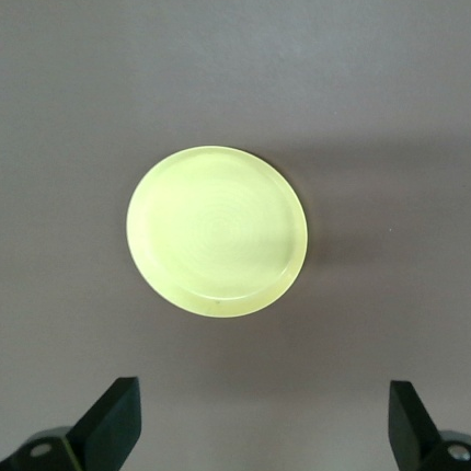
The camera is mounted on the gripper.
In this wrist-cam shot, should you move up or down to point straight at the yellow plate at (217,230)?
up
How far forward is the yellow plate, measured from the fingertips along where the gripper points? Use cm.
29.6
